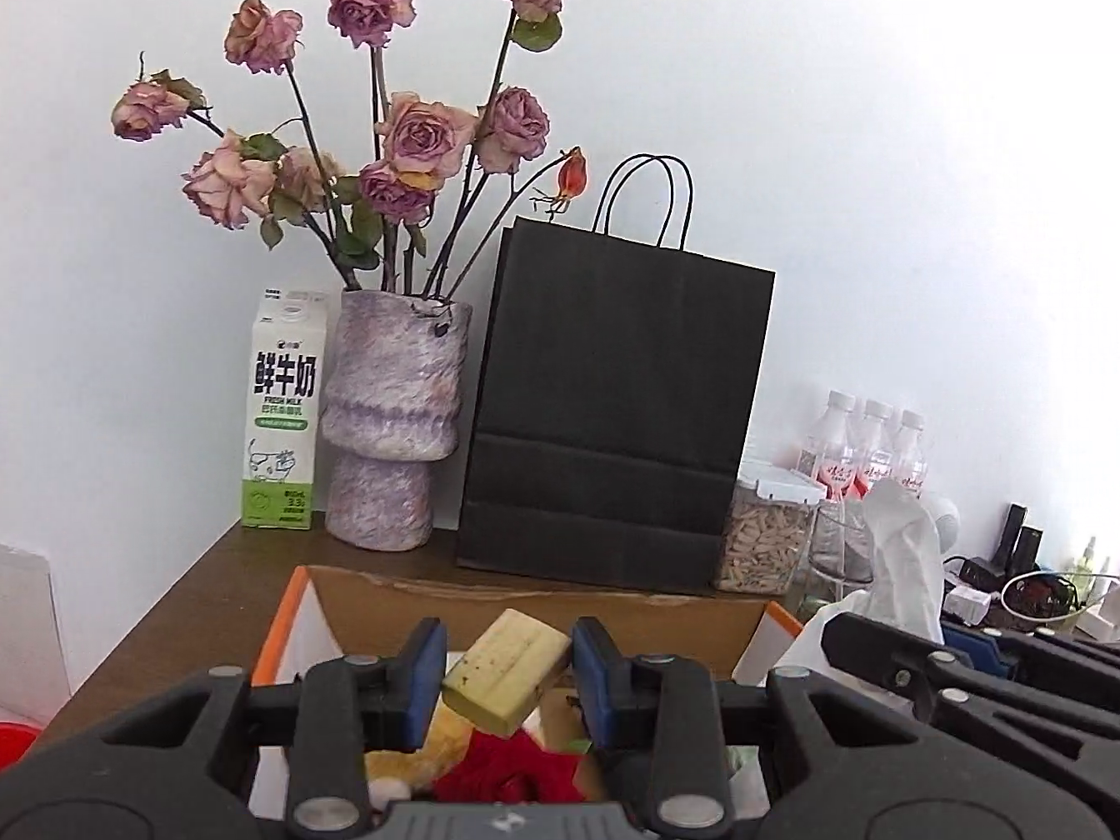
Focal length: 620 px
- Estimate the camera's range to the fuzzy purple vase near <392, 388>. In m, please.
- Roughly 0.533 m.
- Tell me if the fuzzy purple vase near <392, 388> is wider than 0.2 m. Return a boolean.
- false
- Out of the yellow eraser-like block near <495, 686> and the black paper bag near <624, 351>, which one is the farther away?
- Probably the black paper bag.
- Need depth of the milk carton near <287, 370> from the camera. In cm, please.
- The milk carton near <287, 370> sits about 55.3 cm away.
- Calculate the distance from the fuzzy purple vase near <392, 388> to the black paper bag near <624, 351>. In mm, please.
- It comes to 210 mm.
